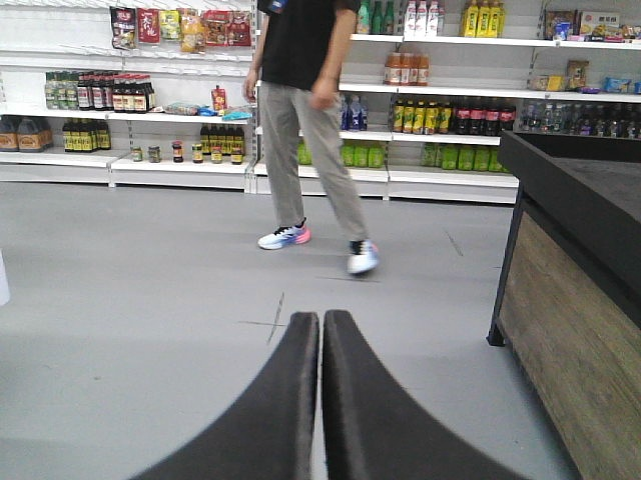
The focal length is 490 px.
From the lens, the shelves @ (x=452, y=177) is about 325.7 cm away.
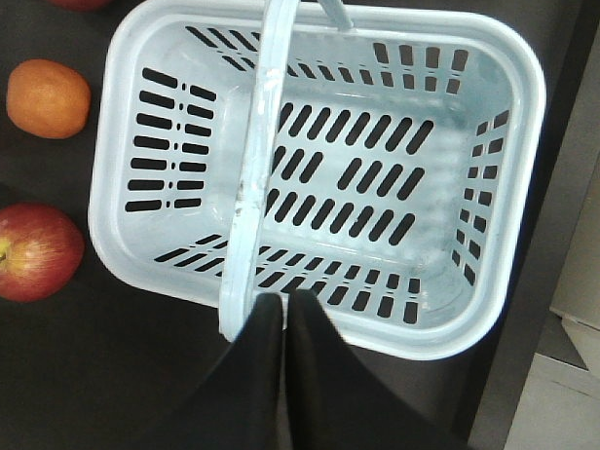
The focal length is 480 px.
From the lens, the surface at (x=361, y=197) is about 42.4 cm away.
